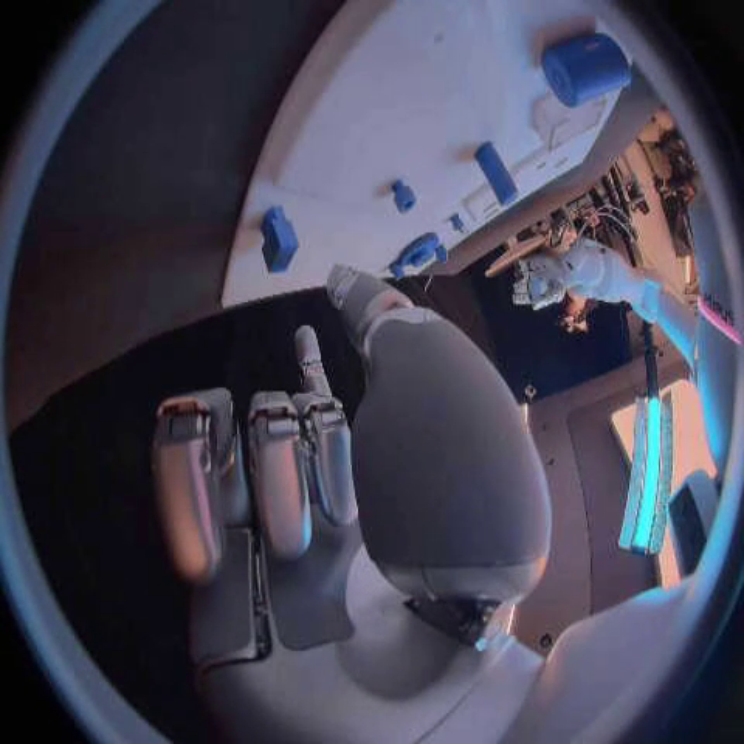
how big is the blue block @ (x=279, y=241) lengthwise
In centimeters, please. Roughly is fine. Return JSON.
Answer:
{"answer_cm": 3}
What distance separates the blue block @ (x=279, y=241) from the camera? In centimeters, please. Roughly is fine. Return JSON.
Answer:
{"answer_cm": 10}
